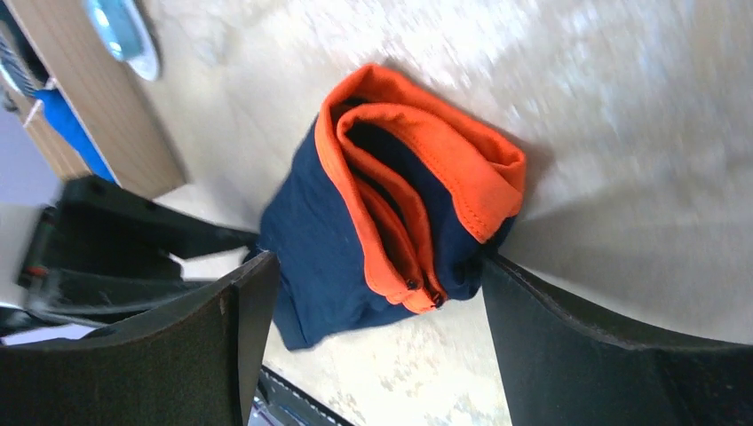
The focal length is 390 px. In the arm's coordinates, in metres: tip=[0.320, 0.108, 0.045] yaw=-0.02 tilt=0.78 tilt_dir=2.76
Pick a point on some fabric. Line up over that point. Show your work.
Fabric: pixel (399, 197)
Spot straight below the gripper: (379, 258)
Offset right in the picture ~ -0.002 m
Offset up in the picture ~ 0.021 m
Picture right, in the arm's axes = (cos(yaw), sin(yaw)) = (cos(-0.02), sin(-0.02)) = (1.000, -0.020)
Picture up, in the arm's axes = (-sin(yaw), cos(yaw)) = (0.020, 1.000)
Move = offset right * picture right + offset up * picture up = -0.002 * (1.000, -0.020) + 0.021 * (0.020, 1.000) = (-0.002, 0.021) m
New position = tip + move = (0.320, 0.108) + (-0.002, 0.021) = (0.318, 0.129) m
Length of the move = sqrt((-0.002)**2 + 0.021**2) = 0.021 m
Lined up before moving (within 0.02 m)? 0.021 >= 0.02, so no
